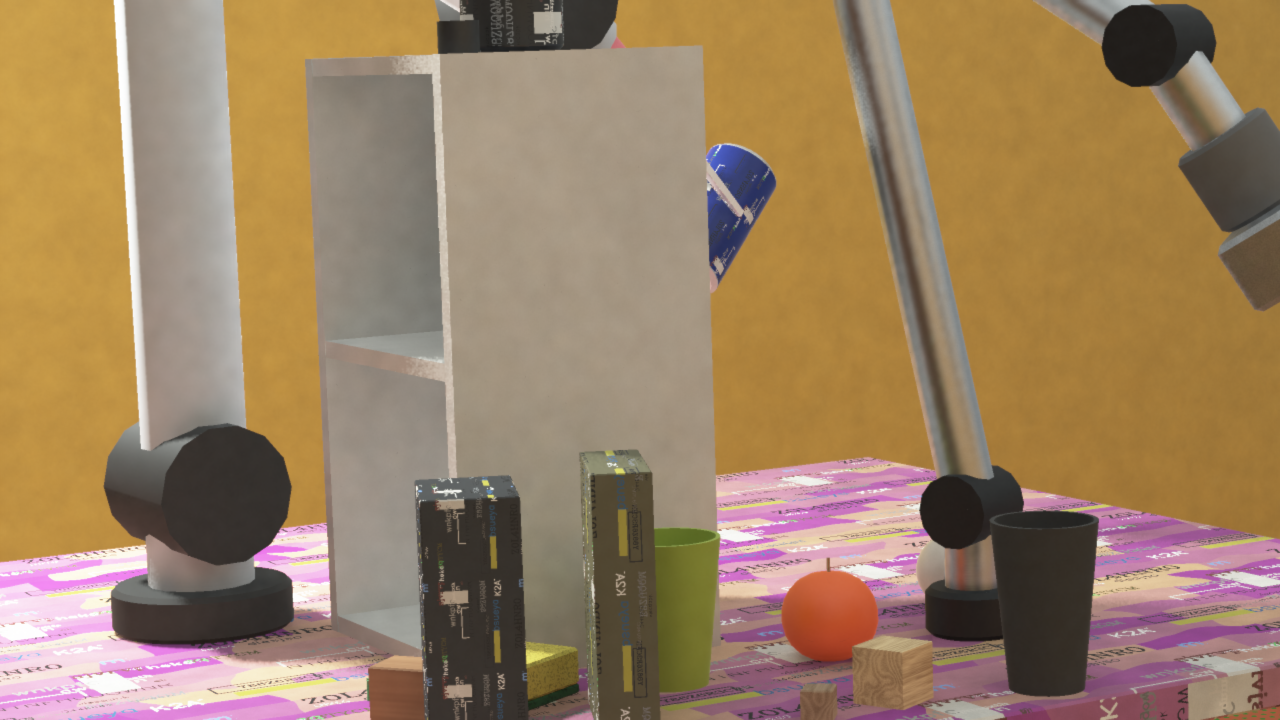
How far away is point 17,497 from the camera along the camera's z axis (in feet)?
14.432

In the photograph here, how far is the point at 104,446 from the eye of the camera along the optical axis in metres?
4.471

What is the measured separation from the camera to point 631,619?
1.706 m

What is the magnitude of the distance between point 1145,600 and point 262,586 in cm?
67.3

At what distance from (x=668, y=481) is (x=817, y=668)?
0.171 m

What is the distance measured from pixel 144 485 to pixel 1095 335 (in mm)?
3789

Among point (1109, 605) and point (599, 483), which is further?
point (1109, 605)

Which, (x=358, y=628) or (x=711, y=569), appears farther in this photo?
(x=358, y=628)

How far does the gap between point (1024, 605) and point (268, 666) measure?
55.0cm

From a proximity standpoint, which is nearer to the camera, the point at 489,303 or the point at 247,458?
the point at 489,303

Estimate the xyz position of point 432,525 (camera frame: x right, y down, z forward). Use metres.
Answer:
(-0.125, 0.100, 1.643)

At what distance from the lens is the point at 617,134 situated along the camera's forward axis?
1.898 meters

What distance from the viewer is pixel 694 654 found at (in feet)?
6.019

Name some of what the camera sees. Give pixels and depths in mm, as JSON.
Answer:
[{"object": "cup", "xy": [1045, 597], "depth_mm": 1774}, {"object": "box", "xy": [620, 585], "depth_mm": 1703}]

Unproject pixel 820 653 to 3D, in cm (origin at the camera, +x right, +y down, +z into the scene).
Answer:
(12.5, 20.4, 189.2)

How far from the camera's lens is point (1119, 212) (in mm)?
5608

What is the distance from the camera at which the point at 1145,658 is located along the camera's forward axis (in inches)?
74.36

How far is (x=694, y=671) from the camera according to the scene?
1.837 m
